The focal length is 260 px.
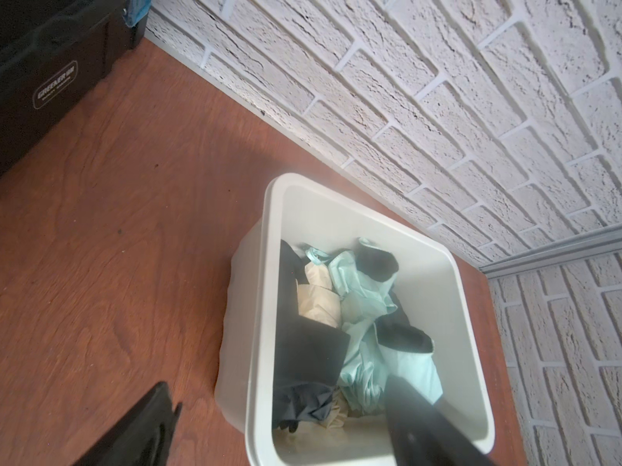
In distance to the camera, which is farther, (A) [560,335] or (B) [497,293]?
(B) [497,293]

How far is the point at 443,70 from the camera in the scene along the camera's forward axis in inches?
16.95

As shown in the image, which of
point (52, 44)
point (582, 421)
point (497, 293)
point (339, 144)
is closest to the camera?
point (52, 44)

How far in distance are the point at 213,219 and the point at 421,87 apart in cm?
38.6

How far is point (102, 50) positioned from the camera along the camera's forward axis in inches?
10.32

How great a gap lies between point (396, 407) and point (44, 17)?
0.312m

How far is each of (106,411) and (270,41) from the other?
0.479m

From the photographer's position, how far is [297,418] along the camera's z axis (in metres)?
0.178

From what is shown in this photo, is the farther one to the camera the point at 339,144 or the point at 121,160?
the point at 339,144

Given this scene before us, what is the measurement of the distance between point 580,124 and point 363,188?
362 mm

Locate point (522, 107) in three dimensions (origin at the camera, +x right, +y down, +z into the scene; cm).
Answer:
(34.1, -19.1, 47.3)

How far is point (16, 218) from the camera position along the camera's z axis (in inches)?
8.22

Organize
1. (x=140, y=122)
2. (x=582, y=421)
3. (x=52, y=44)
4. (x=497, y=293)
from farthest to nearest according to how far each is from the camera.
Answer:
1. (x=497, y=293)
2. (x=582, y=421)
3. (x=140, y=122)
4. (x=52, y=44)

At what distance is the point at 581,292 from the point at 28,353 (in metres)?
1.023

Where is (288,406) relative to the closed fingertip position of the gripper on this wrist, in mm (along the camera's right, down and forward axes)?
(-6, 59, 83)

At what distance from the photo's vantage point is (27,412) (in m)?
0.177

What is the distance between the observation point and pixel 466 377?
12.69 inches

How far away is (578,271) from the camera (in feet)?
2.380

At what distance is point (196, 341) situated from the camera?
27.0cm

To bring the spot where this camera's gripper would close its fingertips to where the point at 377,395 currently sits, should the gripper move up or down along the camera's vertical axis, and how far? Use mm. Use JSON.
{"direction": "down", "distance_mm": 99}

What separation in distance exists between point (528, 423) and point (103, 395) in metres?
0.894

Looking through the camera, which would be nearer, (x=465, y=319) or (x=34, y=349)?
(x=34, y=349)

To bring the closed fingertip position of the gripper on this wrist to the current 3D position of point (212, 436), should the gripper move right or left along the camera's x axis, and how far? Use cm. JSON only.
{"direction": "left", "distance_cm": 9.0}

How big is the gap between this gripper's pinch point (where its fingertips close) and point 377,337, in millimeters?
207

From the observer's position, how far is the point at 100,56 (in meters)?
0.264

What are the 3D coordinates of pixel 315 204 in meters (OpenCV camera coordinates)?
(0.003, -0.026, 0.264)

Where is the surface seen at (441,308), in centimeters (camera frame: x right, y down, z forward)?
(17.0, 9.5, 36.7)
